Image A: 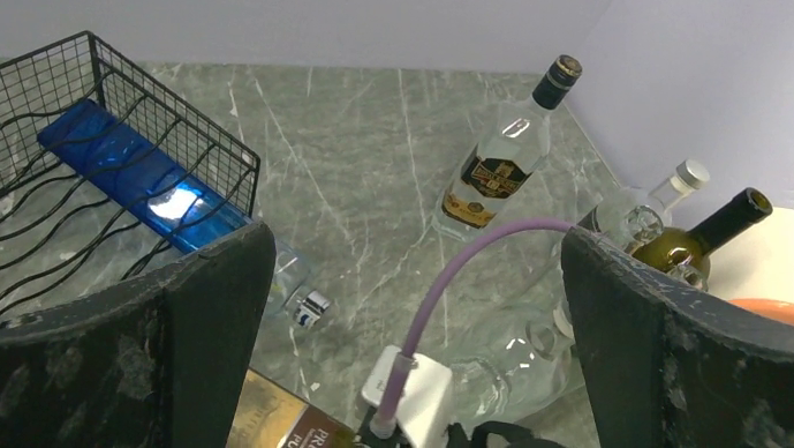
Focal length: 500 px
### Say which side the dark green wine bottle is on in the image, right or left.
Right.

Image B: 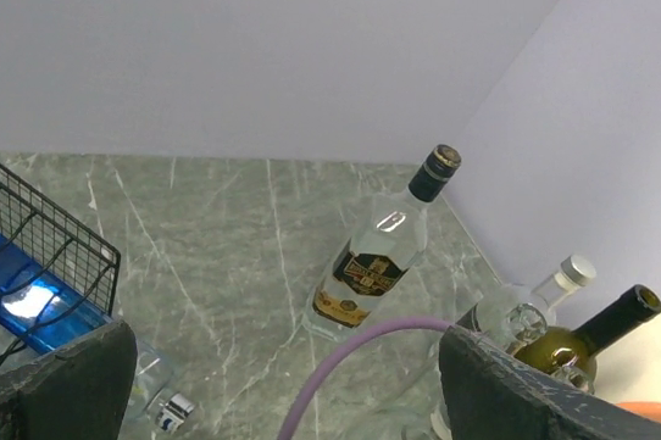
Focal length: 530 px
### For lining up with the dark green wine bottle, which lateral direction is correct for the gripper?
Right.

